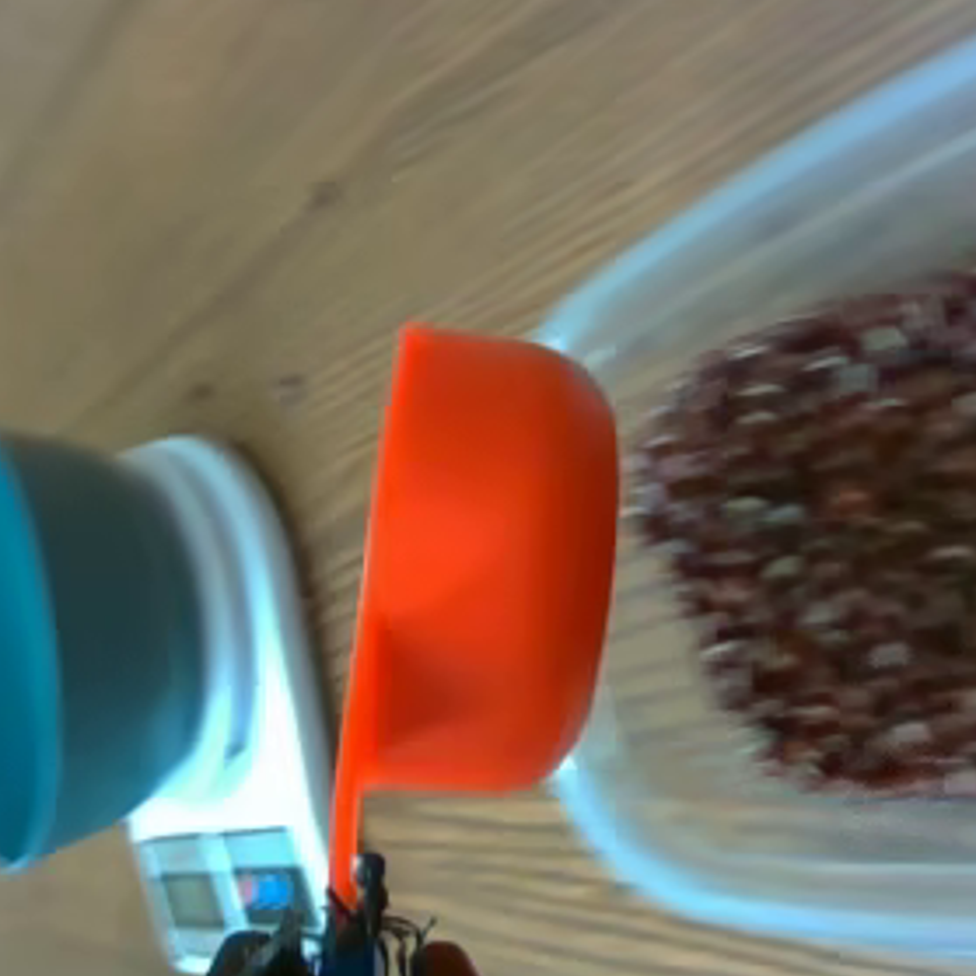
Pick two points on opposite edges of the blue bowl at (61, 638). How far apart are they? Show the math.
Physical size ≈ 13.7 cm
Edges: (39, 440), (83, 836)
Size in the image = √((83 - 39)² + (836 - 440)²) = 398 px
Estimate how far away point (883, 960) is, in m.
0.24
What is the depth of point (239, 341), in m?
0.45
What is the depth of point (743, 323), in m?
0.20
